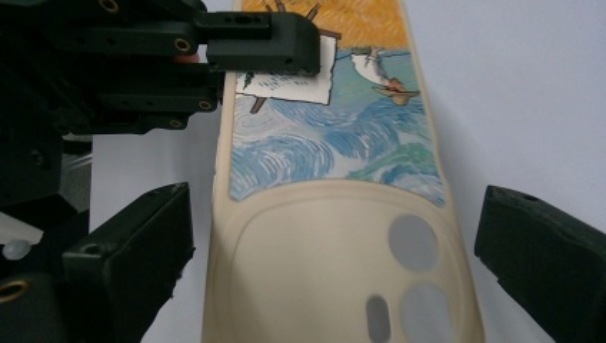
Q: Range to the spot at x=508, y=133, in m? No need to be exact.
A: I'd estimate 0.20 m.
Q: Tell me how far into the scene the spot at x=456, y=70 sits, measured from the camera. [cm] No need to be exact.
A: Around 23 cm.
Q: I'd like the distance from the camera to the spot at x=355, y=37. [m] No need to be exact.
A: 0.11 m from the camera.
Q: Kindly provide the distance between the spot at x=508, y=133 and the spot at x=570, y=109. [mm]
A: Looks like 44 mm.
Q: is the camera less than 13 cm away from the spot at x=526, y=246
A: yes
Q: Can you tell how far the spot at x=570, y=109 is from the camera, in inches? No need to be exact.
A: That's 8 in.
